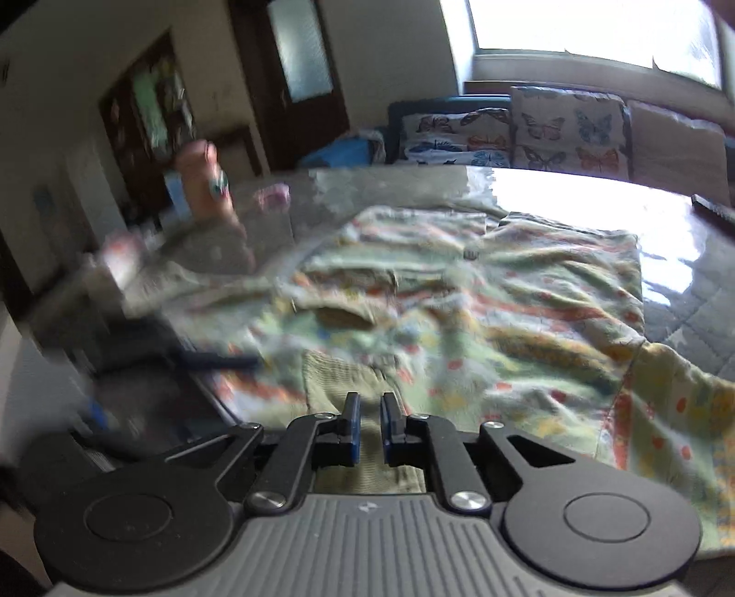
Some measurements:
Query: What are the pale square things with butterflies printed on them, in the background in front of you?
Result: They are cushions.
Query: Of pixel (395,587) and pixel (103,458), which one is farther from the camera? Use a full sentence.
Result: Comparing pixel (103,458) with pixel (395,587), the object at greater depth is pixel (103,458).
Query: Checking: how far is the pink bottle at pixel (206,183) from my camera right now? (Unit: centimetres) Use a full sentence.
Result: The distance from the camera to the pink bottle at pixel (206,183) is 54.5cm.
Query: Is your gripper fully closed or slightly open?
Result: Slightly open
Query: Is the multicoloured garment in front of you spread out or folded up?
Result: Spread out
